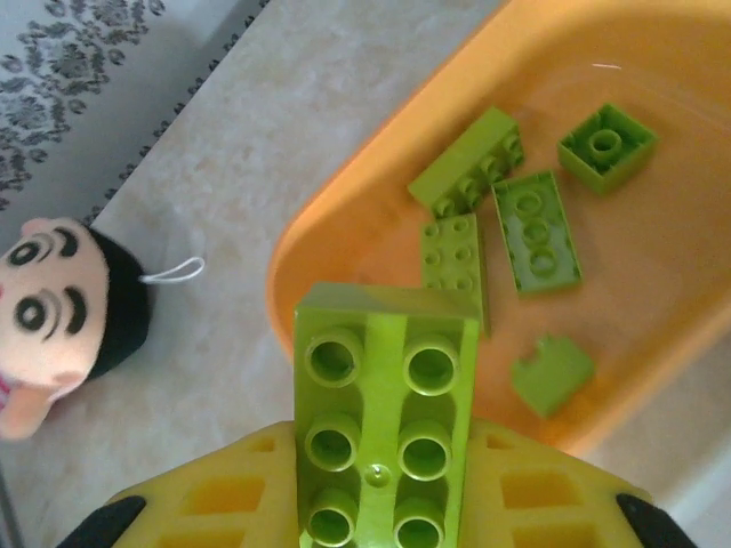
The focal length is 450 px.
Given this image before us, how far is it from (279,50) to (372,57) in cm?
9.8

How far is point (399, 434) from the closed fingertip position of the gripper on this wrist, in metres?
0.020

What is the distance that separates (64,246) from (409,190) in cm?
23.0

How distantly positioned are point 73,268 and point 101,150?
8.76 inches

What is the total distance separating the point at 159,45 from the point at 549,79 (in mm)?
371

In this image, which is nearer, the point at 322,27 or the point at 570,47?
the point at 570,47

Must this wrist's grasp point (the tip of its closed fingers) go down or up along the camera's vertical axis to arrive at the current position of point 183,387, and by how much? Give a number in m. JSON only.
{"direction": "down", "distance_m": 0.041}

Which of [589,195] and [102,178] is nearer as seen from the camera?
[589,195]

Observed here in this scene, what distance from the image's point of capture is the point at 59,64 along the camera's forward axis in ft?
1.283

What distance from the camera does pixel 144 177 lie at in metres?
0.408

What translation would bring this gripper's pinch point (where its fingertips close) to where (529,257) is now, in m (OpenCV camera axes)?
(0.080, -0.046, 0.129)

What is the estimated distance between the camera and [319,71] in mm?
355

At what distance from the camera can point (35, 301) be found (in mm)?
273

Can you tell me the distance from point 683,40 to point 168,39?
1.403ft

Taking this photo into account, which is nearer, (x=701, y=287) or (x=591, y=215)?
(x=701, y=287)

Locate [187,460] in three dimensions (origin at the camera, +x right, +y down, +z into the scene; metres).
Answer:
(-0.117, 0.120, 0.294)

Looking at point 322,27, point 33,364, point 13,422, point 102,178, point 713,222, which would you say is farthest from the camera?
point 102,178

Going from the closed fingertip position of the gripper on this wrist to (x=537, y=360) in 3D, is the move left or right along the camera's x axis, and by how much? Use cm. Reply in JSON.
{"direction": "right", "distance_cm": 7.3}

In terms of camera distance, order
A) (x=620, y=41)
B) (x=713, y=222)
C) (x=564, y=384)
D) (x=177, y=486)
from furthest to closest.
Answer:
1. (x=620, y=41)
2. (x=713, y=222)
3. (x=564, y=384)
4. (x=177, y=486)

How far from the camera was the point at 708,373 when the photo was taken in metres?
0.193

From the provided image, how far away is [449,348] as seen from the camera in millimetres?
71

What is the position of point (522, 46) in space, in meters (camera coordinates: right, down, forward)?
(0.082, -0.122, 0.234)

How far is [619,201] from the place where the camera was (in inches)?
8.86

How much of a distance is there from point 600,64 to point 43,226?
36.8cm

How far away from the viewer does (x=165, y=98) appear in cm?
46.4

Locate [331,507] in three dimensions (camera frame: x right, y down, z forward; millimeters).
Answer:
(-6, 39, 77)

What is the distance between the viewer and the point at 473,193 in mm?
246
